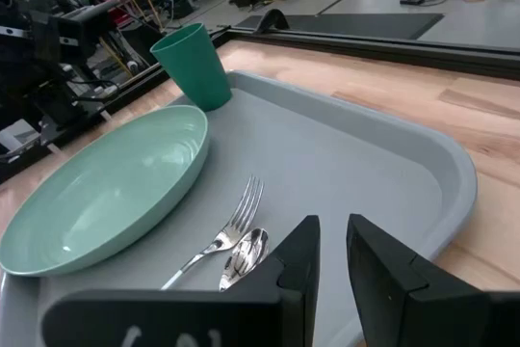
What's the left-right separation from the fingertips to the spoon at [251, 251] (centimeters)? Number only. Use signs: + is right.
-5.0

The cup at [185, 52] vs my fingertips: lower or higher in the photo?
higher

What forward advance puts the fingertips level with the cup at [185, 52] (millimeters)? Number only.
325

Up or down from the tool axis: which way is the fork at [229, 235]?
down

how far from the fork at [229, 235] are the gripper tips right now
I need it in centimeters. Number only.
17.4

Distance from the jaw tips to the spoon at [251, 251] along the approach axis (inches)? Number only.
4.3

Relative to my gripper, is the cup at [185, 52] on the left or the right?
left

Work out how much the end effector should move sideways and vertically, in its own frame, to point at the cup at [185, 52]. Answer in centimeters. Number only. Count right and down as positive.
(-16.0, -6.5)

